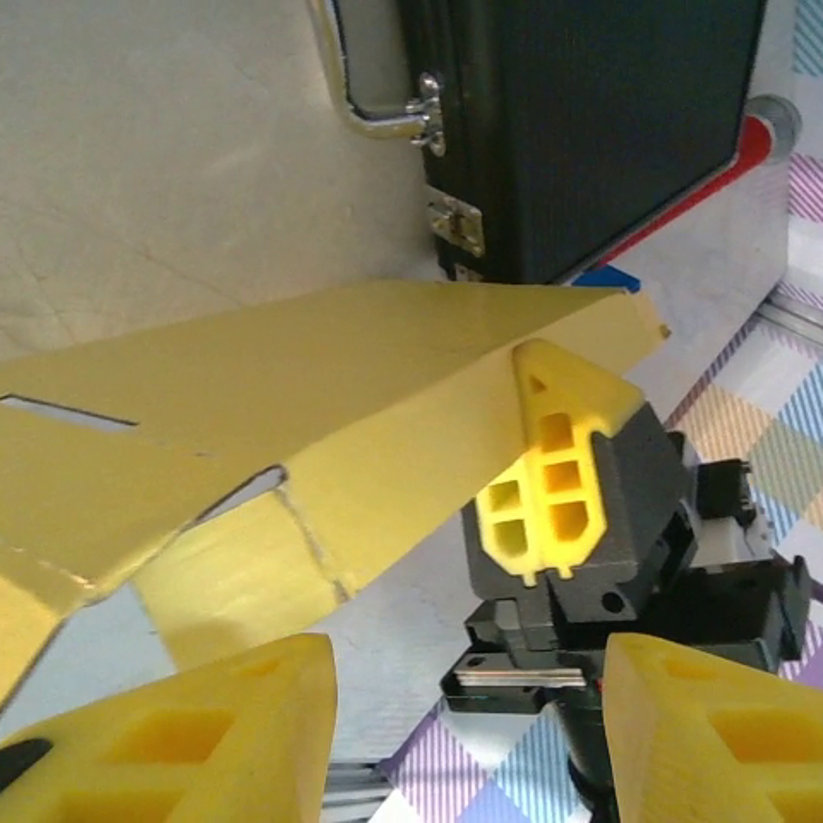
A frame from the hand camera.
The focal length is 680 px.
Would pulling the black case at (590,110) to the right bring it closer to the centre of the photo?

no

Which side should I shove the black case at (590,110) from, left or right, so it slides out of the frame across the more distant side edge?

right

